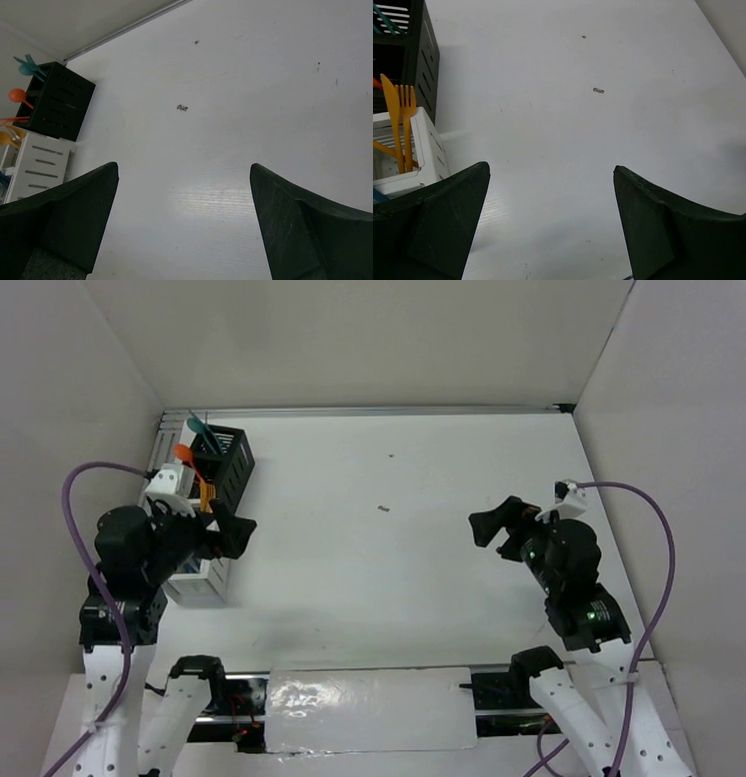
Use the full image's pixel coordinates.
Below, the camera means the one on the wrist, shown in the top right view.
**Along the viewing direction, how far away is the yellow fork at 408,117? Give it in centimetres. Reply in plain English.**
It's 28.2 centimeters away.

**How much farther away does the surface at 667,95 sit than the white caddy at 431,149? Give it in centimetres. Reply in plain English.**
About 32.3 centimeters.

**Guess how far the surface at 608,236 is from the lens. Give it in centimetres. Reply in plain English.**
Estimated at 43.4 centimeters.

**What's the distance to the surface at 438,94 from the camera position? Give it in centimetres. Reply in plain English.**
43.9 centimeters or so.

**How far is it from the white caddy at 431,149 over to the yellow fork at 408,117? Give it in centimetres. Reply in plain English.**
The distance is about 4.9 centimeters.

